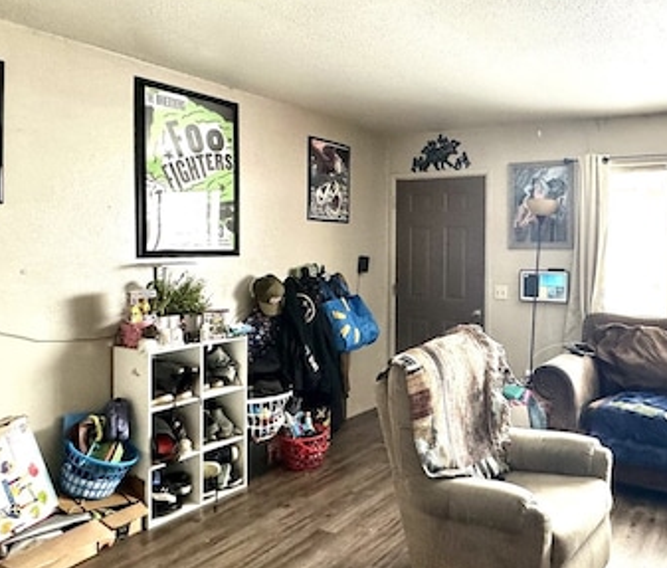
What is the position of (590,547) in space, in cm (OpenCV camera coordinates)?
(103, 105, 231)

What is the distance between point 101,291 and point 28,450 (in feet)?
2.78

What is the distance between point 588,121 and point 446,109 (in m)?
1.18

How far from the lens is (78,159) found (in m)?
3.15

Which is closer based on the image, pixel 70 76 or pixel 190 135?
pixel 70 76

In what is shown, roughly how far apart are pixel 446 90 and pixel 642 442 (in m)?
2.47

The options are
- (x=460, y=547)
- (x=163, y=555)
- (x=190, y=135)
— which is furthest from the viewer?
(x=190, y=135)

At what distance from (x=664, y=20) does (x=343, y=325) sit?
273 cm

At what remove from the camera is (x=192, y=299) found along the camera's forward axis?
11.4 ft

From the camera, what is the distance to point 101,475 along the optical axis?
299 centimetres

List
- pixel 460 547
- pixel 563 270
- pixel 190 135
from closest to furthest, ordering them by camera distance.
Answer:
pixel 460 547 < pixel 190 135 < pixel 563 270

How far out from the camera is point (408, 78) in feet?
11.4

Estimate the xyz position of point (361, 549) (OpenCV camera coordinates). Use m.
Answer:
(0.15, 1.27, 2.89)

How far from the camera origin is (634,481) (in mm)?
3435

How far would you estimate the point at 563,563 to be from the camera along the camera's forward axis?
2102mm

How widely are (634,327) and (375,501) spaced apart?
2153mm

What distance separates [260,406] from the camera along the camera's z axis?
3824mm

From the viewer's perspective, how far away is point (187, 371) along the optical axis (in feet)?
11.2

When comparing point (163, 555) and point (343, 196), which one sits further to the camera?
point (343, 196)

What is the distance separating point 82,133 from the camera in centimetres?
316

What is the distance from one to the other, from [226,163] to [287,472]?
2.05 meters

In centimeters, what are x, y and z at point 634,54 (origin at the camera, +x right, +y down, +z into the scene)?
(156, -119, 288)
